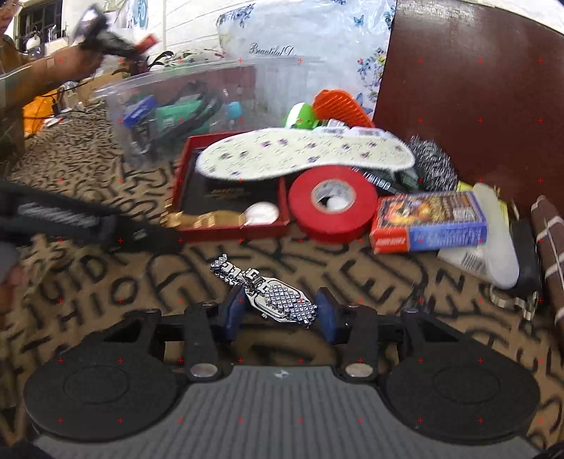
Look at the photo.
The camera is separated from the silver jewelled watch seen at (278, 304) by fourteen centimetres.
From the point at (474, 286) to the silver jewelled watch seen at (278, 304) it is fourteen centimetres.
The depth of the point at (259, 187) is twenty-four centimetres.
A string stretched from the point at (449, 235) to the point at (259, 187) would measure seventeen centimetres.
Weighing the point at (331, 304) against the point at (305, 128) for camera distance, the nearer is the point at (331, 304).
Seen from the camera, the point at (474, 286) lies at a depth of fifteen centimetres.
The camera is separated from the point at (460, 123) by twenty-two centimetres.
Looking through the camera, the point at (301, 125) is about twenty-nine centimetres away.
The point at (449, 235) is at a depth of sixteen centimetres.
